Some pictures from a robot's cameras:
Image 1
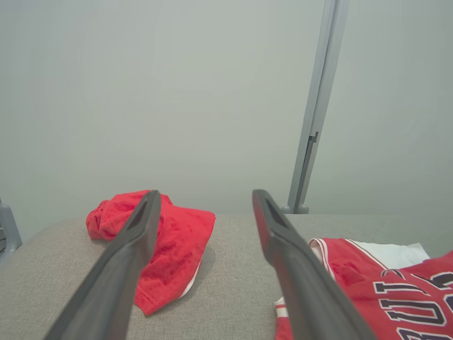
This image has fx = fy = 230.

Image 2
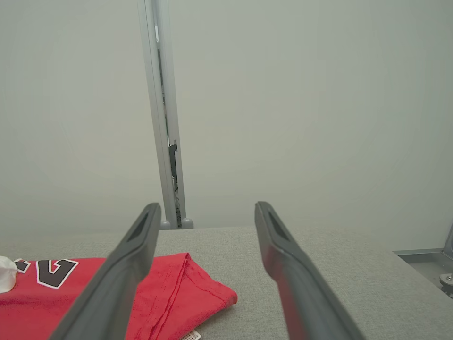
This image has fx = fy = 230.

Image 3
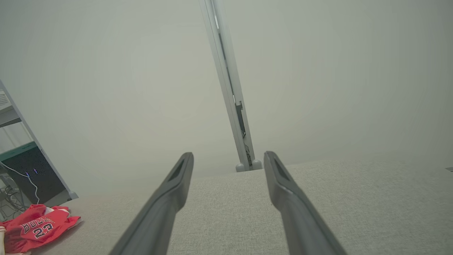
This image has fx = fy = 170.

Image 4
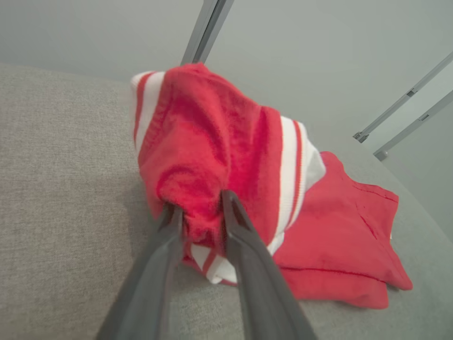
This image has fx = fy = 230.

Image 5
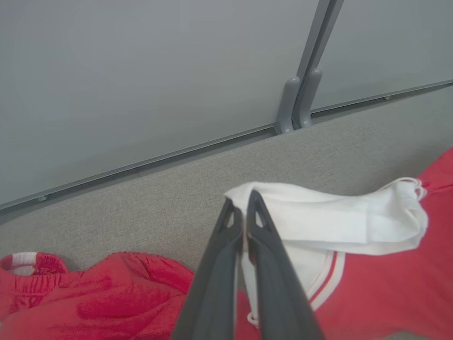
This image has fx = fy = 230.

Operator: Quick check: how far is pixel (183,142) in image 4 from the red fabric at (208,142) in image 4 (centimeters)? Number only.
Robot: 1.0
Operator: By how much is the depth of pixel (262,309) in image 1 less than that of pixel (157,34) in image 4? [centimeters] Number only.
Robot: 24.0
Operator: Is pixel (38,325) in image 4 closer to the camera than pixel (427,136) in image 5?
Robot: Yes
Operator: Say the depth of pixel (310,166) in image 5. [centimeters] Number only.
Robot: 31.9
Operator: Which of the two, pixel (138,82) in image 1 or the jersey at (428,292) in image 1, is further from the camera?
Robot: pixel (138,82) in image 1
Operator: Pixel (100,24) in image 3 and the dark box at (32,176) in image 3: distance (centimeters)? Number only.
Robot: 166.6
